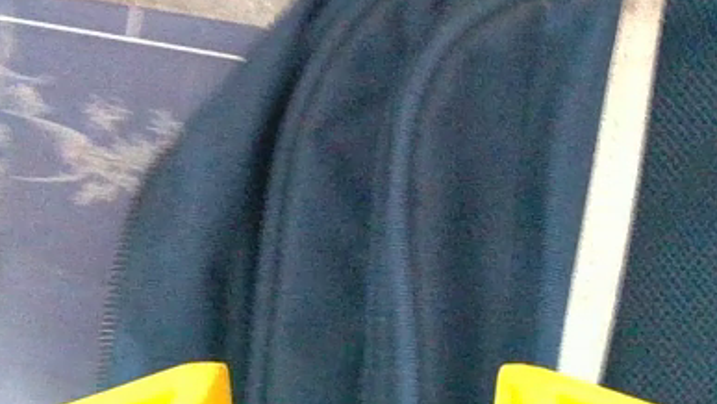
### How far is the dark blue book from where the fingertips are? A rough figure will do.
Looks like 13cm.

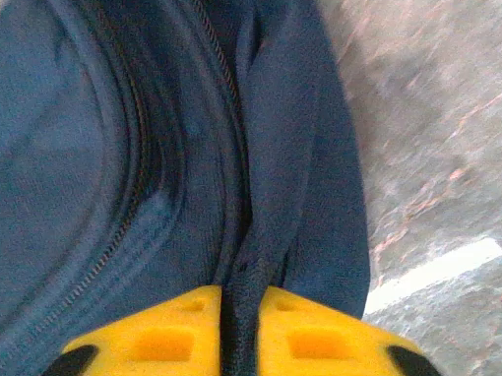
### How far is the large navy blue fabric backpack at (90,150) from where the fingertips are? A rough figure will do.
Looks like 11cm.

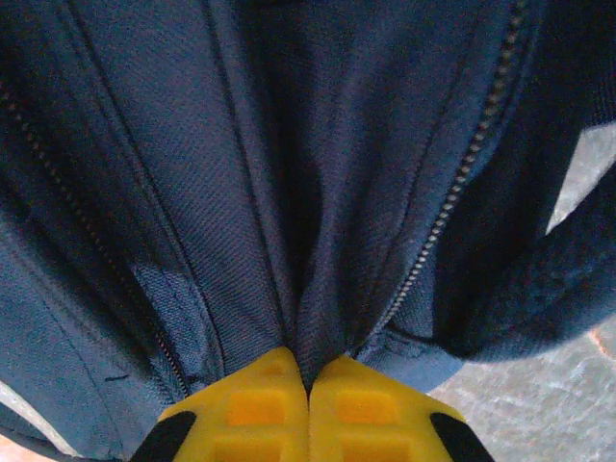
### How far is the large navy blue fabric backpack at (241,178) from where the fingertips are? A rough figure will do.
Looks like 5cm.

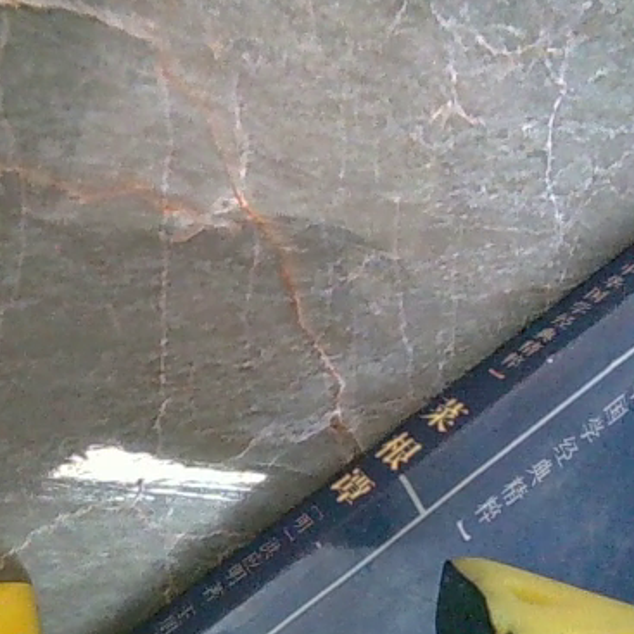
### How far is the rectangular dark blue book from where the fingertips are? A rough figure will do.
Looks like 7cm.

